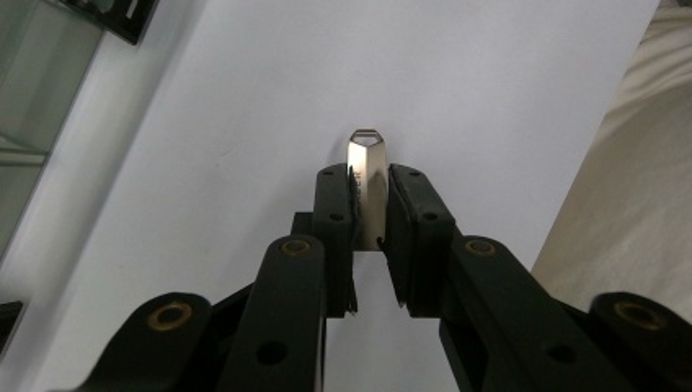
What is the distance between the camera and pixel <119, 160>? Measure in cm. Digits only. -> 11.9
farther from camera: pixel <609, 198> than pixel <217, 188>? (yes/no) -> Yes
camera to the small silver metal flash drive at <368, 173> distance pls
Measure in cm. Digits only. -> 10.1
